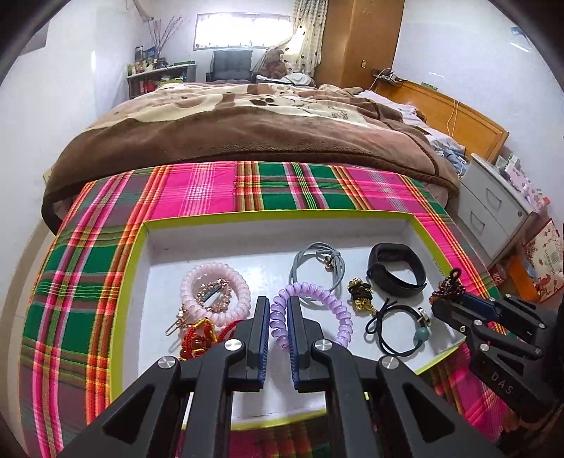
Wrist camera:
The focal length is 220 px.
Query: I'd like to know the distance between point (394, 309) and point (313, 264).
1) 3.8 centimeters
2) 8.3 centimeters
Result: 2)
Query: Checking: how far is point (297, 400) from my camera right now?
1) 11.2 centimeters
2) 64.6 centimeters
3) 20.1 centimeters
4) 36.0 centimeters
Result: 1)
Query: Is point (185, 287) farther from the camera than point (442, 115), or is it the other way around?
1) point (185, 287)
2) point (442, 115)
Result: 2)
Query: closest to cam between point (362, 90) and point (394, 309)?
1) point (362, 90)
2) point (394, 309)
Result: 2)
